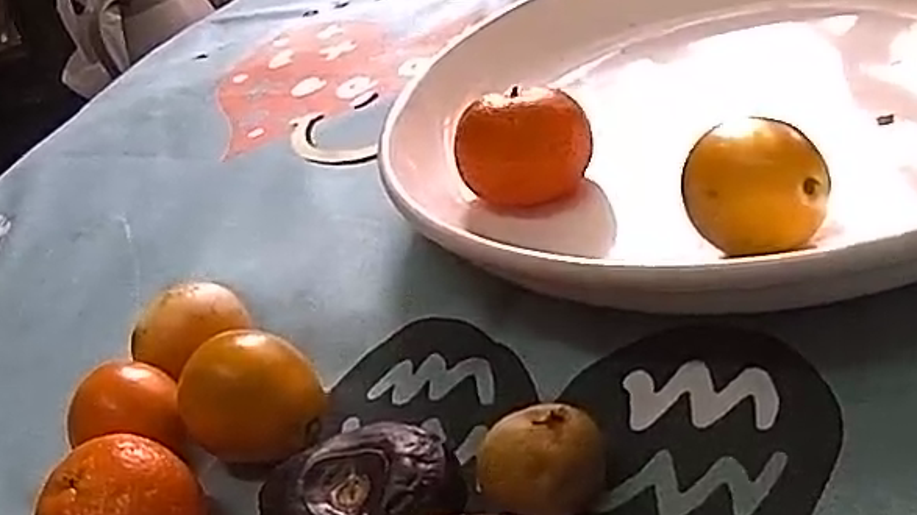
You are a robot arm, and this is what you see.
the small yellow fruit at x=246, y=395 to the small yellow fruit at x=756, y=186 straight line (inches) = 5.6
